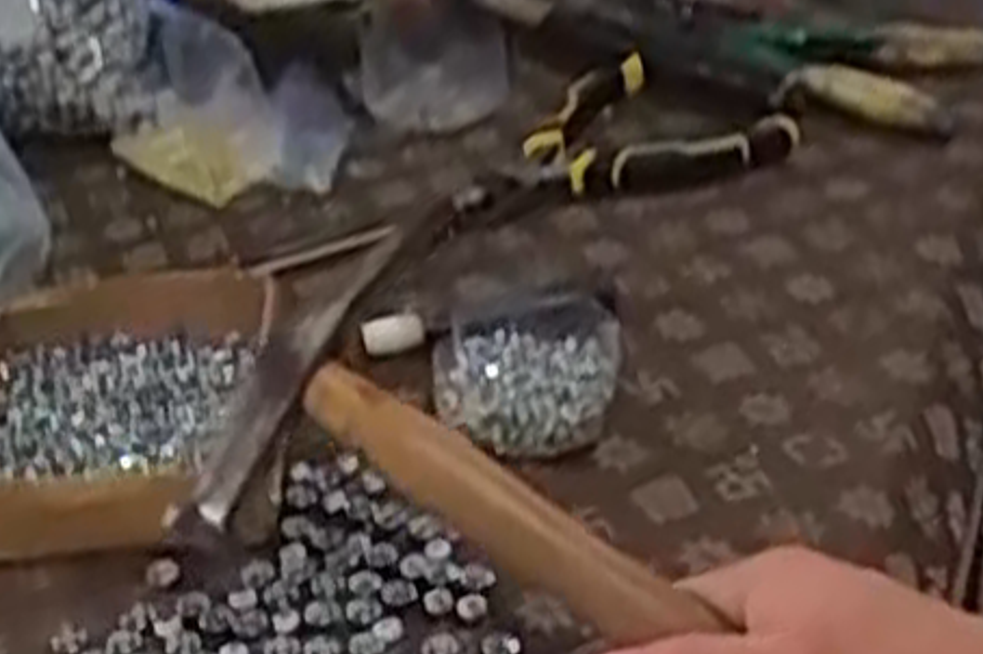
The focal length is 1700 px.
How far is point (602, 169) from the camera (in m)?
0.857
